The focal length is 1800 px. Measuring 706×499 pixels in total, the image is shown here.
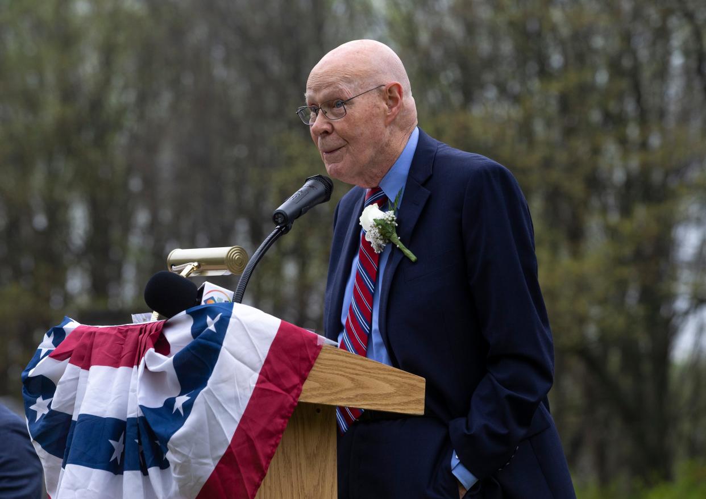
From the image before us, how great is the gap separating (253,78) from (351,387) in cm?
2542

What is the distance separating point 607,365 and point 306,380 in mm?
19707

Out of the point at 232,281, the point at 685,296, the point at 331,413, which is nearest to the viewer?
the point at 331,413

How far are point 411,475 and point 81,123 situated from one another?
1125 inches

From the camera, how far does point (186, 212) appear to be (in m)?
30.4

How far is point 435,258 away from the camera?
4.98 m

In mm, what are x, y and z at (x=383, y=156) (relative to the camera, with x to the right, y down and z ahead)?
(91, -278, 5375)

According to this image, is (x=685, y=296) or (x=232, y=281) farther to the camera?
(x=232, y=281)

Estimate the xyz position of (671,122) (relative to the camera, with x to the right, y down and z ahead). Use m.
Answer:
(4.00, -1.60, 22.56)

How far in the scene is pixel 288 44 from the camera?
1126 inches

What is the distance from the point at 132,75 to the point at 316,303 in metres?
8.20

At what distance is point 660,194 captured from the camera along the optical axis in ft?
72.3

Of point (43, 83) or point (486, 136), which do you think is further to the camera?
point (43, 83)

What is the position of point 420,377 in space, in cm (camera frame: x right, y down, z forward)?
(17, 33, 461)

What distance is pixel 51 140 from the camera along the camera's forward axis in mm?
32437

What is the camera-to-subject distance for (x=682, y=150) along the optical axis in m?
20.8

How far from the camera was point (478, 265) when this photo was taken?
4.82 m

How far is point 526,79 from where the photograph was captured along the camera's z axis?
23.4 m

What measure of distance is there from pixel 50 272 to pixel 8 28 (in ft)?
15.6

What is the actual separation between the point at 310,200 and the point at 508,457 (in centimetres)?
96

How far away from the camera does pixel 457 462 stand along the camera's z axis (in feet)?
15.3

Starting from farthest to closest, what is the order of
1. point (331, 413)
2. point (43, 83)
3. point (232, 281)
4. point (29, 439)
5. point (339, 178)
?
1. point (43, 83)
2. point (232, 281)
3. point (29, 439)
4. point (339, 178)
5. point (331, 413)

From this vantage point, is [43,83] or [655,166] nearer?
[655,166]
